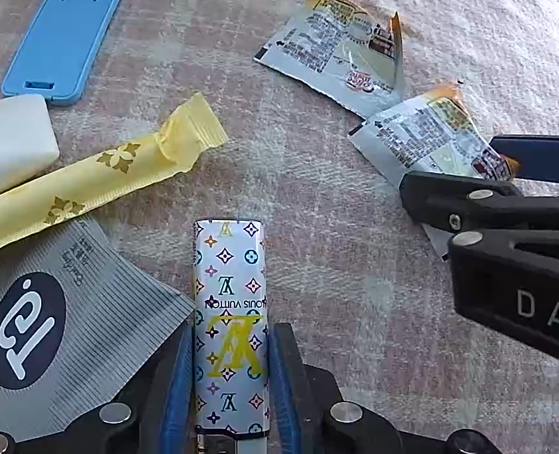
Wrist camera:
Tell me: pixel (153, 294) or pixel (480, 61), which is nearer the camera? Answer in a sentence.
Pixel (153, 294) and pixel (480, 61) differ in depth, and the closer of them is pixel (153, 294).

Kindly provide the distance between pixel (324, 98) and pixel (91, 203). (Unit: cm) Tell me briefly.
Straight-line distance, pixel (324, 98) to pixel (91, 203): 9.7 centimeters.

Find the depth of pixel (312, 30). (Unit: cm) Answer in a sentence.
Pixel (312, 30) sits 16.6 centimeters from the camera.

